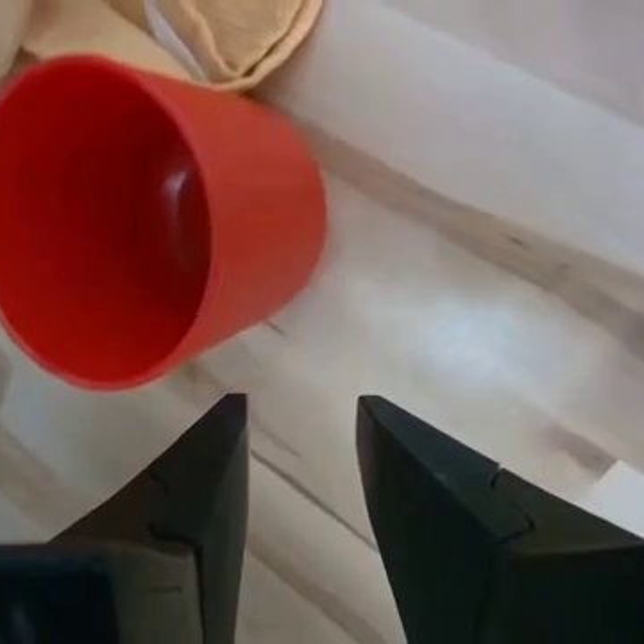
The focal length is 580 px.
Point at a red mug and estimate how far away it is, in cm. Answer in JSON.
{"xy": [144, 188], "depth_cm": 21.8}
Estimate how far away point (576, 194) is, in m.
0.178
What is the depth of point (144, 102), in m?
0.183
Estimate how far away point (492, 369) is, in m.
0.201
